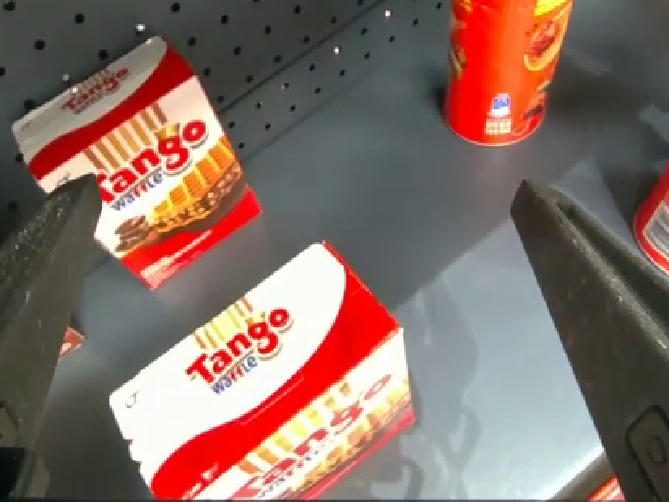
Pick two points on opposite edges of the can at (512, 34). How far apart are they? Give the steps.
True size: about 6.0 cm
Opposite edges: (451, 31), (563, 37)
Size in pixels = sqrt((563 - 451)^2 + (37 - 31)^2) = 112 px
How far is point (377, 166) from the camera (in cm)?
38.3
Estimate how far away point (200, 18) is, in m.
0.323
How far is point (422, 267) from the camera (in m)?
0.333
